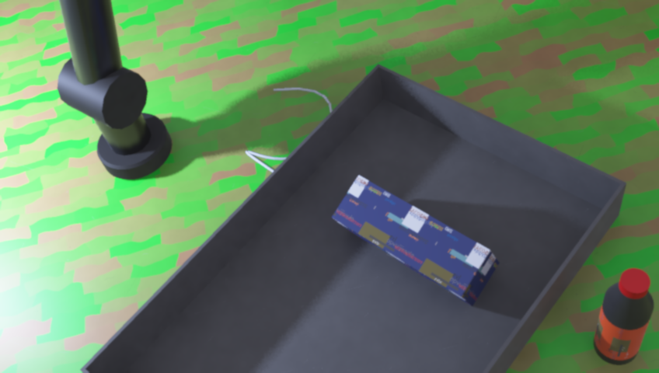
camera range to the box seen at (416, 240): 102.0 centimetres
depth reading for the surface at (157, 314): 105.6 centimetres
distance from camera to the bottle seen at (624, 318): 87.3 centimetres
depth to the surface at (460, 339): 101.1 centimetres
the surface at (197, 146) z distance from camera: 127.2 centimetres
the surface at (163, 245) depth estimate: 117.1 centimetres
